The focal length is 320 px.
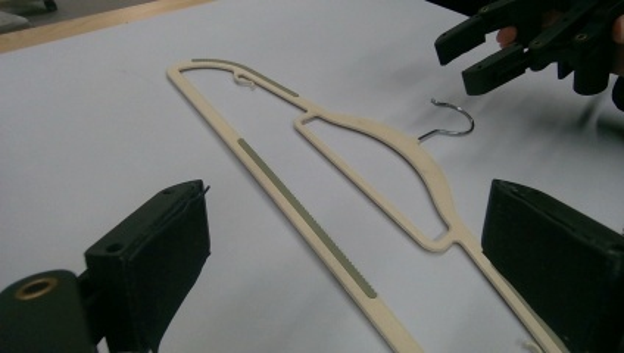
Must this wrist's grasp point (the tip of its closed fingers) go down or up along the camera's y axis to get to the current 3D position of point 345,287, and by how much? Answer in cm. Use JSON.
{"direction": "down", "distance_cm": 5.4}

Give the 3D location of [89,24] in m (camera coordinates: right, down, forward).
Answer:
(-0.280, -0.192, 0.397)

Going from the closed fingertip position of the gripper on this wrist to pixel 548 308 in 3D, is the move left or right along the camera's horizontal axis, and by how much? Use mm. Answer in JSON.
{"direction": "right", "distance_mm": 46}

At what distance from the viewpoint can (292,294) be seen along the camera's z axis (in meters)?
0.174

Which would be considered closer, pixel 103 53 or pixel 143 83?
pixel 143 83

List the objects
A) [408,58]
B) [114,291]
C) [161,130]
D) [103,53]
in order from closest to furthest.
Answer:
[114,291], [161,130], [103,53], [408,58]

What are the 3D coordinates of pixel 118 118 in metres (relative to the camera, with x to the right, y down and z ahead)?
(-0.158, -0.048, 0.259)

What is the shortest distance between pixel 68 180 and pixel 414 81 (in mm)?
315

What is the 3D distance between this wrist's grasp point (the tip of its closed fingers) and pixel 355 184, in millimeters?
120

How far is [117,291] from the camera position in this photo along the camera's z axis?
0.061 meters

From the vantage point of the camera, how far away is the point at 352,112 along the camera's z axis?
290mm

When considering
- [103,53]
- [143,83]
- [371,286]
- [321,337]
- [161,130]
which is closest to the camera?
[321,337]

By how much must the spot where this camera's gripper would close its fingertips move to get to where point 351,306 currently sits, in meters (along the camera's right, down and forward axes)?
(0.011, 0.063, 0.059)

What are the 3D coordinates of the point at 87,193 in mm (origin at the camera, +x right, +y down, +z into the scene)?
(-147, 11, 207)

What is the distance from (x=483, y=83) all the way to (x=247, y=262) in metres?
0.200

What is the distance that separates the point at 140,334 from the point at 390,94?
29.7 cm

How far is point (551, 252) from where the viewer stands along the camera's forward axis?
7.2 centimetres

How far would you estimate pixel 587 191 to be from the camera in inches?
9.67

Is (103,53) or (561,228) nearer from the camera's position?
(561,228)

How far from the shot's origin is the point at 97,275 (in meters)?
0.061

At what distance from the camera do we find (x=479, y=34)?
0.264 meters

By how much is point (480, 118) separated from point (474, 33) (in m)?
0.078

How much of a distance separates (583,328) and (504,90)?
0.332m

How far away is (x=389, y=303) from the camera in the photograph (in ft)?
0.575

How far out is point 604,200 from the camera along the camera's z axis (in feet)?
0.789

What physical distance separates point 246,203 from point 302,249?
4.9 centimetres

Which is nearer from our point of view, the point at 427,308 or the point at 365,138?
the point at 427,308
